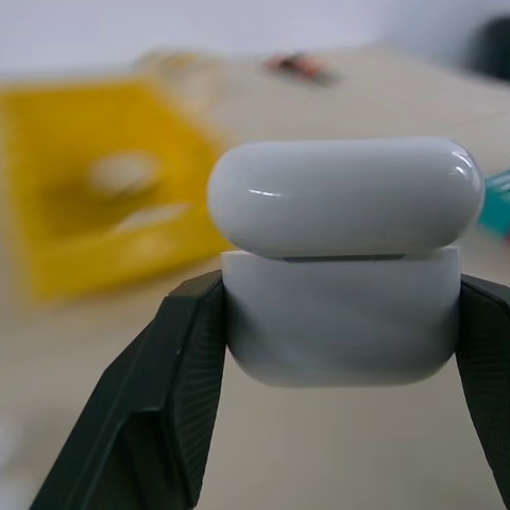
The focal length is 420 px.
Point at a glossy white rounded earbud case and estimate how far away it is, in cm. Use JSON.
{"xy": [342, 281], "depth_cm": 8.4}
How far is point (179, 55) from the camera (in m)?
0.516
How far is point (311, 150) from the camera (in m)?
0.080
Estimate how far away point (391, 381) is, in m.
0.087
